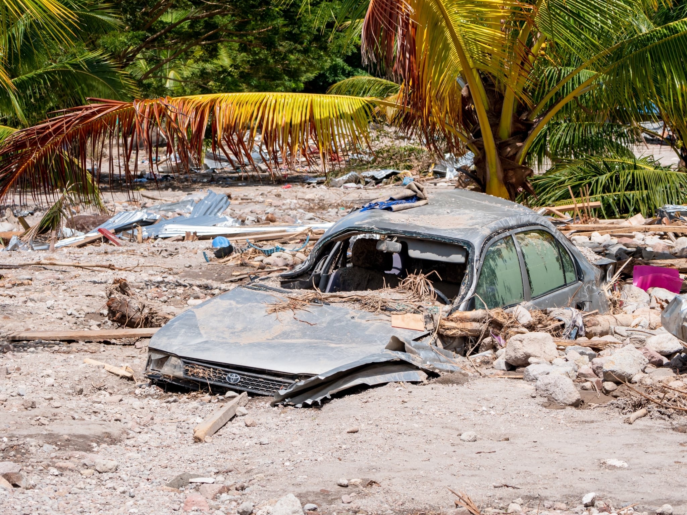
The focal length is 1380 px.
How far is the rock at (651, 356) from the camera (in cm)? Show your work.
Edges: (640, 348), (663, 365)
Physical size ≈ 21.7 cm
Size in the image = sqrt((663 - 640)^2 + (365 - 348)^2) = 29 px
Depth = focal length * physical size / size in the image = 1380 * 21.7 / 29 = 1032.6 cm
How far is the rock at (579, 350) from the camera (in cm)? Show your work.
Edges: (566, 348), (596, 355)
Physical size ≈ 25.3 cm
Size in the image = sqrt((596 - 566)^2 + (355 - 348)^2) = 31 px
Depth = focal length * physical size / size in the image = 1380 * 25.3 / 31 = 1126.3 cm
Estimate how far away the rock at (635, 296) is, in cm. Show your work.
Edges: (620, 296), (649, 296)
Physical size ≈ 33.0 cm
Size in the image = 649 - 620 = 29 px
Depth = focal length * physical size / size in the image = 1380 * 33.0 / 29 = 1570.3 cm
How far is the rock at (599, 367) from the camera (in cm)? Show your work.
Edges: (607, 356), (600, 377)
Physical size ≈ 17.1 cm
Size in the image = sqrt((607 - 600)^2 + (377 - 356)^2) = 22 px
Depth = focal length * physical size / size in the image = 1380 * 17.1 / 22 = 1072.6 cm
